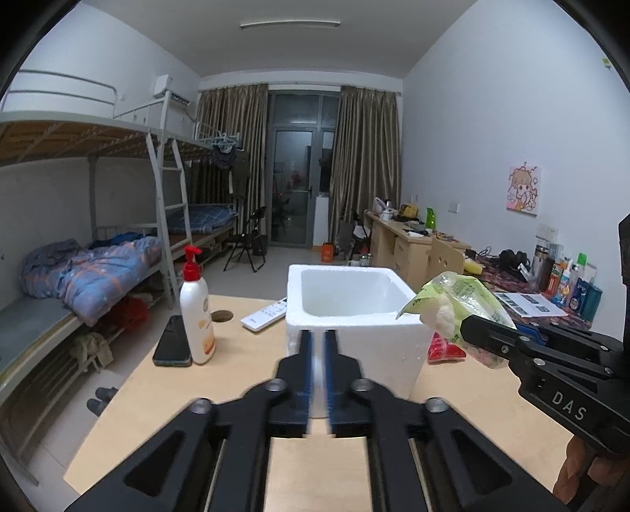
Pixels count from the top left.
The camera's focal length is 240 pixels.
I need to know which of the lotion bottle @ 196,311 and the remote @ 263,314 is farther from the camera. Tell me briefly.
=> The remote lies farther out.
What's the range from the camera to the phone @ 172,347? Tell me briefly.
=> Approximately 1.2 ft.
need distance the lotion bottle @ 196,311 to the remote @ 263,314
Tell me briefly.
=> Estimated: 0.6 ft.
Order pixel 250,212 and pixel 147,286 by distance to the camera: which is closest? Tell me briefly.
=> Pretty sure it's pixel 147,286.
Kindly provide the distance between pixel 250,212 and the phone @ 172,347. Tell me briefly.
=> About 11.5 ft.
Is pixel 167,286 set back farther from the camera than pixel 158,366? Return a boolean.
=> True
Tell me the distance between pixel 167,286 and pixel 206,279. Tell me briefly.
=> Around 2.5 ft, point to point.
